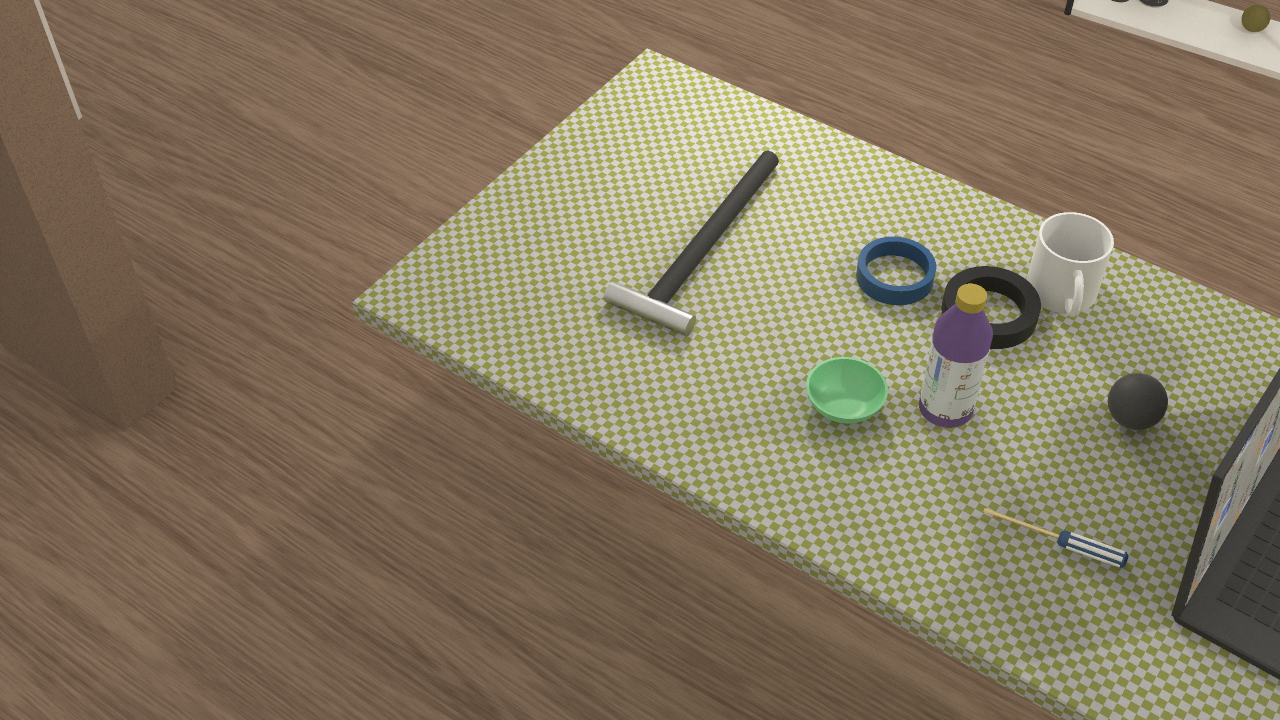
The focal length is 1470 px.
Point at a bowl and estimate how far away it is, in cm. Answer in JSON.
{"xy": [846, 389], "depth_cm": 165.2}
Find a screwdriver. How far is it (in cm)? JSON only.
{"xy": [1077, 543], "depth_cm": 149.6}
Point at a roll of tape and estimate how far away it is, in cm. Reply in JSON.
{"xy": [892, 291], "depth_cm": 172.7}
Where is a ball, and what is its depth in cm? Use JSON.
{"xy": [1137, 401], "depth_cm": 157.2}
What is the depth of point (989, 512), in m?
1.53
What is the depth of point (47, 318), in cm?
231.5
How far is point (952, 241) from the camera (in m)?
1.81
